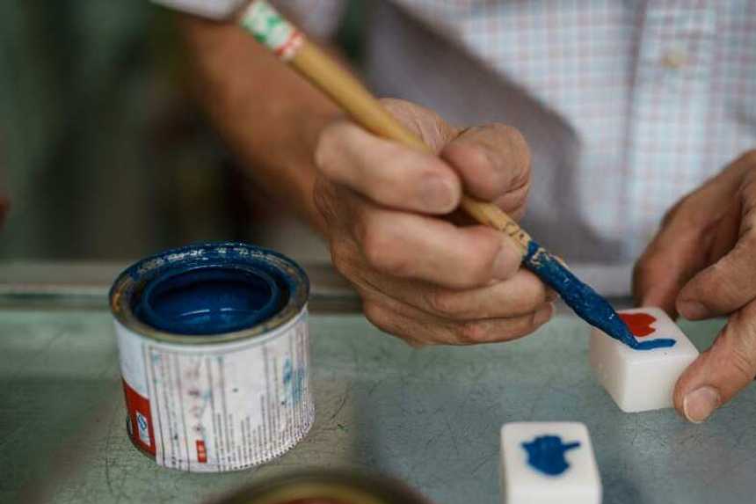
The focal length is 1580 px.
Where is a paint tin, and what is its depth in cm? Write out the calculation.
Location: (214, 354)
Edges: (204, 244), (223, 471)
Size in the image = √((223 - 204)² + (471 - 244)²) = 228 px
Real size ≈ 8.0 cm
Depth = focal length · real size / size in the image = 1580 · 8.0 / 228 = 55.4 cm
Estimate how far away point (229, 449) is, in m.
0.558
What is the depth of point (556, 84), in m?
0.762
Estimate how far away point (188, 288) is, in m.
0.577
